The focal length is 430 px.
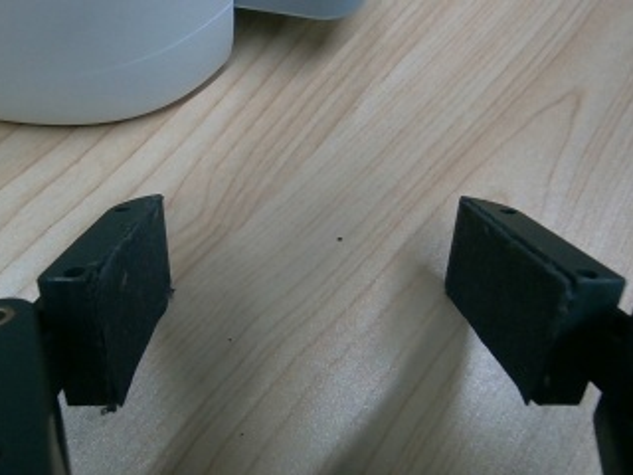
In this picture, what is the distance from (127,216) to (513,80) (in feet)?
0.411

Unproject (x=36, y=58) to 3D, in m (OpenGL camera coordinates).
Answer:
(-0.066, 0.043, -0.096)

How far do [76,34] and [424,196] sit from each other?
0.094 m

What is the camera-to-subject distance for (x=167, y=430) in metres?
0.088

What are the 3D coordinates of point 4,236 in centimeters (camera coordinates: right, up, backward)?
(-7.9, 0.0, -10.3)

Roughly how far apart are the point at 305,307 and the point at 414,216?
39 millimetres

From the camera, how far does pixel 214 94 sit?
5.06 inches

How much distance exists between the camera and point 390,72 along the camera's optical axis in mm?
139

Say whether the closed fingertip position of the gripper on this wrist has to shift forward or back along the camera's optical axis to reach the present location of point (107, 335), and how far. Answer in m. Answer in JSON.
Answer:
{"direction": "back", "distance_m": 0.043}

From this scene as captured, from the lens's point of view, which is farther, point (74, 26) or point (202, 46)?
point (202, 46)

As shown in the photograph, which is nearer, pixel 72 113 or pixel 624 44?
pixel 72 113

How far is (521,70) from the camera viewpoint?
144 millimetres

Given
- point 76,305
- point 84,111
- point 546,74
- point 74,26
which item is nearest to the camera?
point 76,305

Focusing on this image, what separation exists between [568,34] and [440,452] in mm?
143

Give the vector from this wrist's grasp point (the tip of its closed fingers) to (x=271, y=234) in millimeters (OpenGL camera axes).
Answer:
(-7, -4, -2)

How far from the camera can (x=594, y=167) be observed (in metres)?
0.129

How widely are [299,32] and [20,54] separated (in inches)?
3.30

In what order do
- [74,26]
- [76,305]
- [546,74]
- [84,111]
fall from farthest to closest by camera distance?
[546,74]
[84,111]
[74,26]
[76,305]

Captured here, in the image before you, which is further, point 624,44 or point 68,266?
point 624,44

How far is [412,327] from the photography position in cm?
10.3

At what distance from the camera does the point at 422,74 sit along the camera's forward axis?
0.458 ft

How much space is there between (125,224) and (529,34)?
147mm

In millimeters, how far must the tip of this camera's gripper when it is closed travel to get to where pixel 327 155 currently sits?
25

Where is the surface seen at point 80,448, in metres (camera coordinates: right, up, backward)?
(-0.049, -0.044, -0.085)

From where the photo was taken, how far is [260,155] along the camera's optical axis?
0.120 metres

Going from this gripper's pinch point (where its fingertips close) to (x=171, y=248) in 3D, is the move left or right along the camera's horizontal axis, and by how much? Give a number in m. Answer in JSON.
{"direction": "left", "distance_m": 0.032}

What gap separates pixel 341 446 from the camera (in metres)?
0.090
